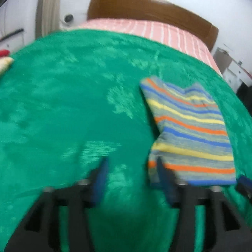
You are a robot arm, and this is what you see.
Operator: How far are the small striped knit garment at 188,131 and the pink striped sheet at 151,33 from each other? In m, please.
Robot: approx. 1.234 m
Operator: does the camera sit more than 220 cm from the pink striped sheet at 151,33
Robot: no
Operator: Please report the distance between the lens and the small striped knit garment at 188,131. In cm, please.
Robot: approx. 18.5 cm
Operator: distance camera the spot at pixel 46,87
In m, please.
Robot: approx. 0.209 m
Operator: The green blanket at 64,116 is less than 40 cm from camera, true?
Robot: yes
